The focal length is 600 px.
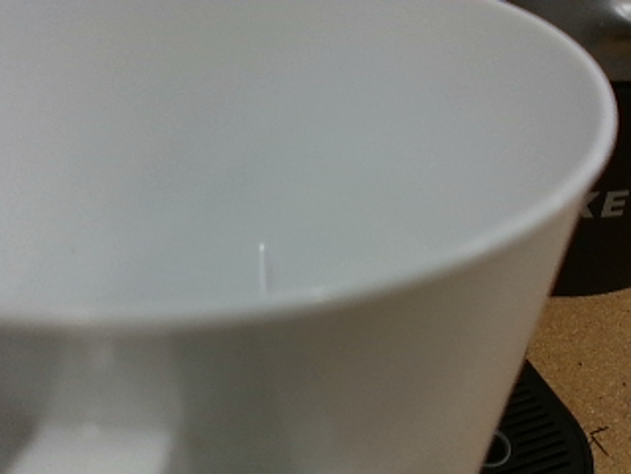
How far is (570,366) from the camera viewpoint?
43.5 cm

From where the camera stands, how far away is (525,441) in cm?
35.3

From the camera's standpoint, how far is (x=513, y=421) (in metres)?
0.364

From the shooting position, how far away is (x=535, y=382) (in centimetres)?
38.7

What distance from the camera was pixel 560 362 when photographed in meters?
0.439

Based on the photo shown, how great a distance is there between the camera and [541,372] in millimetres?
432

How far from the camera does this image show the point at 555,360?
44.0cm

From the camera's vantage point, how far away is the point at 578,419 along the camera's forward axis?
39.8 cm
